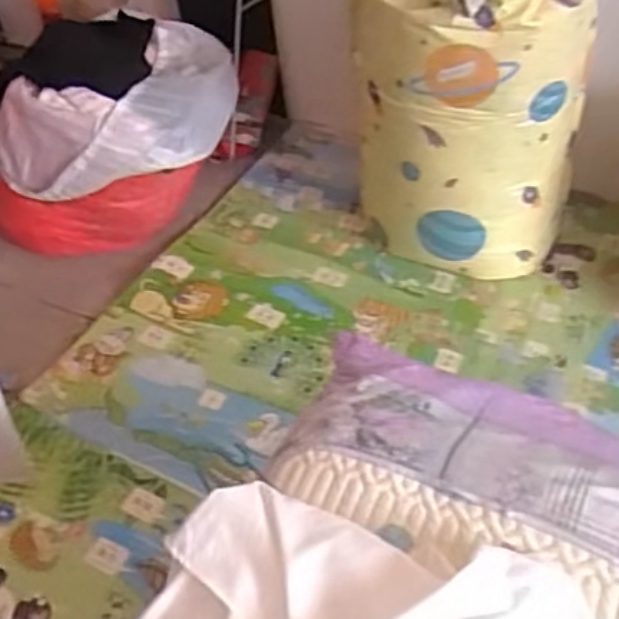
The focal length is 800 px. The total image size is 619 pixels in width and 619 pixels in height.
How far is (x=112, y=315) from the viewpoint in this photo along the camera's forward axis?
1677 millimetres

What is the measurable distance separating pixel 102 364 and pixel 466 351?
2.393 feet

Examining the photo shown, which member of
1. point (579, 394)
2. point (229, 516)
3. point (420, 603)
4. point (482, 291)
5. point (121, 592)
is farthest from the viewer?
point (482, 291)

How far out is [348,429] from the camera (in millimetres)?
951

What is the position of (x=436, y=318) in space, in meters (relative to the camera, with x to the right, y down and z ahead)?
(0.265, 0.019, 1.679)

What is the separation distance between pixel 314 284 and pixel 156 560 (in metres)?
0.688

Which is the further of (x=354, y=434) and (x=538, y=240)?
(x=538, y=240)

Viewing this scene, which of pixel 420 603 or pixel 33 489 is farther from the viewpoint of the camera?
pixel 33 489

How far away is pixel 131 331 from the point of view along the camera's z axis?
1655mm

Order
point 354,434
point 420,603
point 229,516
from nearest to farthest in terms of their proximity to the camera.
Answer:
1. point 420,603
2. point 229,516
3. point 354,434

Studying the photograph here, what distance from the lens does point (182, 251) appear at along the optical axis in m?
1.836

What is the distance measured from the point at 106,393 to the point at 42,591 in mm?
388

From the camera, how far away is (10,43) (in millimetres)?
2422

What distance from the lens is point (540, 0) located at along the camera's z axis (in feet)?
4.263

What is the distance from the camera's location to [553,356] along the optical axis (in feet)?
5.241

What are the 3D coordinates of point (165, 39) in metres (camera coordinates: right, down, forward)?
(-0.326, -0.612, 1.772)

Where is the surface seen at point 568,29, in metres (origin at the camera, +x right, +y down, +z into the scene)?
(0.437, -0.474, 1.336)

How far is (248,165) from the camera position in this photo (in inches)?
78.87

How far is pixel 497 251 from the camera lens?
167.8 cm

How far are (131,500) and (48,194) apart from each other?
677 mm

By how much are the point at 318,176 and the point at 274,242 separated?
23.0 cm

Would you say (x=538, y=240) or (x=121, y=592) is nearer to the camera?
(x=121, y=592)

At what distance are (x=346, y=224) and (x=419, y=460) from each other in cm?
102.1
